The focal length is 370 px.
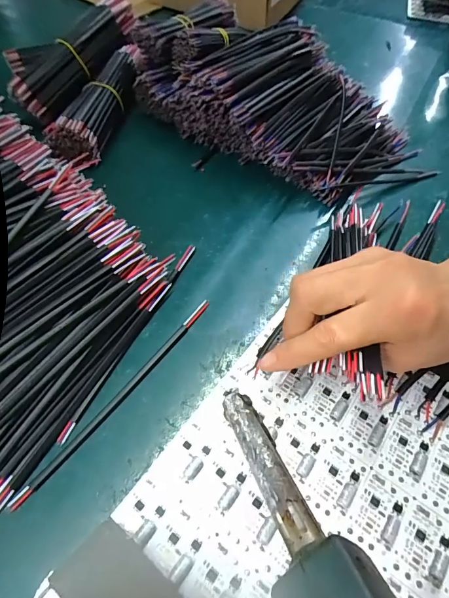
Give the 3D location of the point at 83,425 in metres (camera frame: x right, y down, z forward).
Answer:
(-0.087, 0.078, 0.227)

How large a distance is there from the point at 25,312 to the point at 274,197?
0.772 feet

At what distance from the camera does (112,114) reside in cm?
39.9

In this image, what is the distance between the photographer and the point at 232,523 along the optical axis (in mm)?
198

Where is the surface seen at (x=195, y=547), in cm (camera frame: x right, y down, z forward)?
(-1.5, 12.9, 19.1)

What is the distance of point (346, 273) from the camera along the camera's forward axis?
199 millimetres

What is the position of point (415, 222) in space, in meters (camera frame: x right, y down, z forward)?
(0.171, -0.068, 0.329)

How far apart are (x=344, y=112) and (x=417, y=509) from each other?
1.158ft

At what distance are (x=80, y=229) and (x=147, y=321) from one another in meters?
0.081

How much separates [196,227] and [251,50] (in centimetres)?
17.9

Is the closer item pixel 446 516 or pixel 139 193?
pixel 446 516

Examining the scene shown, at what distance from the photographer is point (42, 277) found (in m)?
0.245

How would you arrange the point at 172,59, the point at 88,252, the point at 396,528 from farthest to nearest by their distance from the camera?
the point at 172,59
the point at 88,252
the point at 396,528

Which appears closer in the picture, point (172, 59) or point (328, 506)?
point (328, 506)

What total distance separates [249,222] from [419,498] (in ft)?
0.787

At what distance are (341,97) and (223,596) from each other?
0.418 metres

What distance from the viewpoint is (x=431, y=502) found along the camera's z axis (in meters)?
0.202

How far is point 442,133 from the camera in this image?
1.355 ft

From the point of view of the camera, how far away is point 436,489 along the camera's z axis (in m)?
0.206

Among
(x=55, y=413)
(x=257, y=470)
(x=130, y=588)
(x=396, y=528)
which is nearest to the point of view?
(x=257, y=470)

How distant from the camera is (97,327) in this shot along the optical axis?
249 millimetres

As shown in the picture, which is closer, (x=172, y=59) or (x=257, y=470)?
(x=257, y=470)

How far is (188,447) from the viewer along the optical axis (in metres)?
0.220
